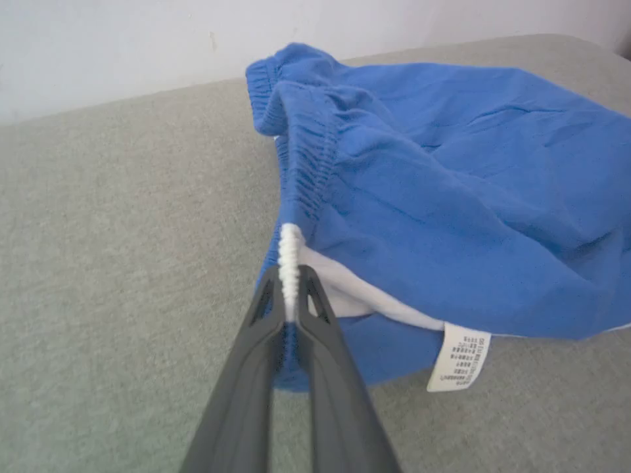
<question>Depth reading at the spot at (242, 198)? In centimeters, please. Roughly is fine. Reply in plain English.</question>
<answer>I'd say 20 cm.</answer>
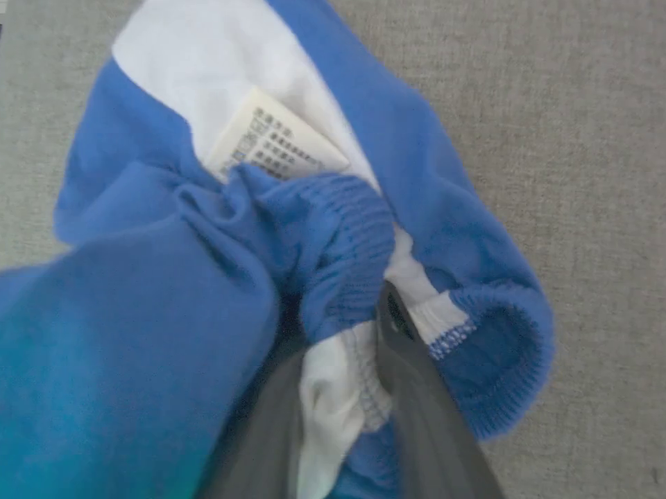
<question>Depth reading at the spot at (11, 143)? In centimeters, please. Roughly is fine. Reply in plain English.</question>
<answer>I'd say 16 cm.</answer>
